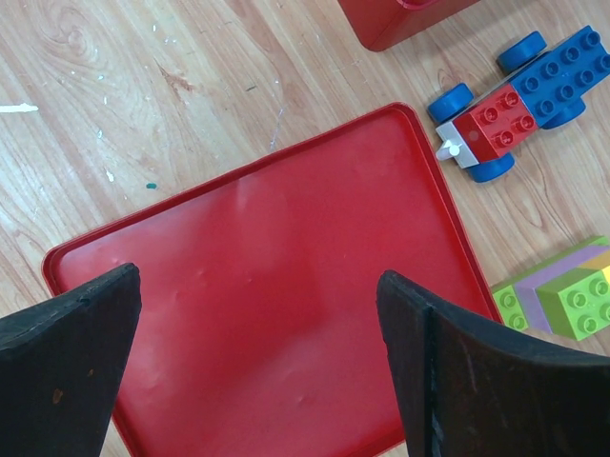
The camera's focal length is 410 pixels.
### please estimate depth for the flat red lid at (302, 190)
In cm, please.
26.2

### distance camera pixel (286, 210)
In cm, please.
25.9

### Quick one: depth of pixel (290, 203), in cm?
26.0

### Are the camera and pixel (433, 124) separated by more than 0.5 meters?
No.

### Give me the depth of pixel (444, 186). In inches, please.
10.8

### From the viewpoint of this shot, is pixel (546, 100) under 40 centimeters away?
Yes.

